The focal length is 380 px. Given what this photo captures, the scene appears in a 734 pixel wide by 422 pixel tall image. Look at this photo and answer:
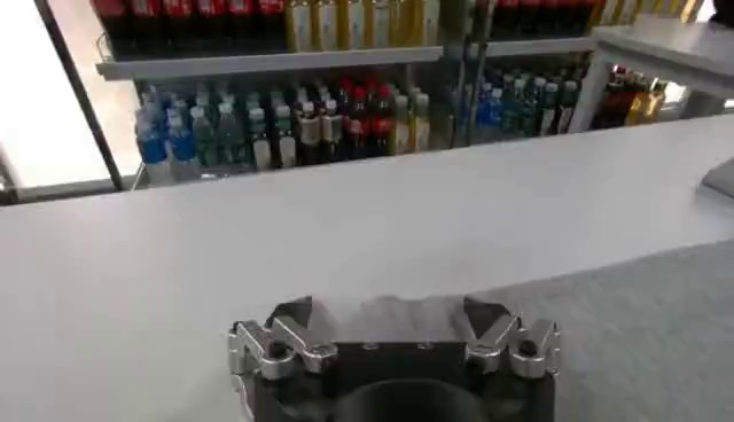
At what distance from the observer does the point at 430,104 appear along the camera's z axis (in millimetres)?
1253

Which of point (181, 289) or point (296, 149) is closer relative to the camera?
point (181, 289)

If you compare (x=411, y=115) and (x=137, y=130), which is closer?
(x=137, y=130)

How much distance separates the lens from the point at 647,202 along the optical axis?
12.84 inches

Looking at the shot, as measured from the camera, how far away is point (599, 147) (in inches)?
16.22

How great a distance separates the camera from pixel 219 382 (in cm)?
18.7

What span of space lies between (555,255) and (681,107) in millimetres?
1595

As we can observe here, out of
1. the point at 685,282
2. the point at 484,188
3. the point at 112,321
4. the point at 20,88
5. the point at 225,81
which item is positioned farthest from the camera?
the point at 20,88

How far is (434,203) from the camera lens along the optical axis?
31.9cm

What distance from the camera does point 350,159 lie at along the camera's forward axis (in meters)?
1.212

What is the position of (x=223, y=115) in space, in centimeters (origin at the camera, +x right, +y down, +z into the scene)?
(-39.4, -27.3, 102.4)

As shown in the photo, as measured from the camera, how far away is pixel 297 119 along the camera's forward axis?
111.3cm

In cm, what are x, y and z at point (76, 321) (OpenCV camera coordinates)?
(-16.7, 6.1, 21.5)

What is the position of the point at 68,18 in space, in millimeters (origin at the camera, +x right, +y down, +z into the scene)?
(-1033, -677, 1294)

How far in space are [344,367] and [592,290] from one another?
0.186 meters

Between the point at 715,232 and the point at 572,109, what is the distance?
1.200 metres

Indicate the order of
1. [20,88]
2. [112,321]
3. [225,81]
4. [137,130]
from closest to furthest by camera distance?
[112,321] < [137,130] < [225,81] < [20,88]

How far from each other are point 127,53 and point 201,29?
184 mm

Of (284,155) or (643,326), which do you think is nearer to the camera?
(643,326)

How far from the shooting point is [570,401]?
181 millimetres

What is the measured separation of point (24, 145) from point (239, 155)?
3.507 feet

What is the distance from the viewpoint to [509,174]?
0.360 m

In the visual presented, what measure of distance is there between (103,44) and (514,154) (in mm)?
1017
